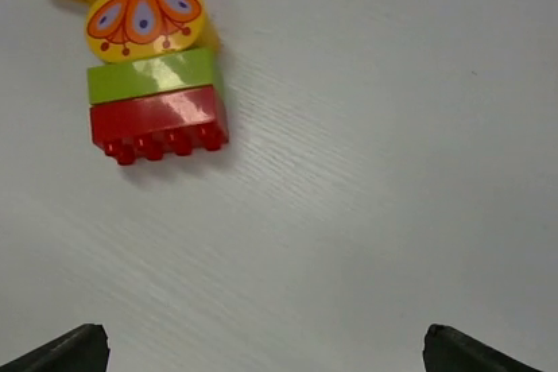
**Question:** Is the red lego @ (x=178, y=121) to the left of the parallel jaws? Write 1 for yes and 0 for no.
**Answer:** 1

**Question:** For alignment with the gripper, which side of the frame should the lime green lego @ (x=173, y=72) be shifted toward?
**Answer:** Right.

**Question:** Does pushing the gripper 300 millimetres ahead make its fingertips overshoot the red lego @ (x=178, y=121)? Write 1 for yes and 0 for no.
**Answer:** 1

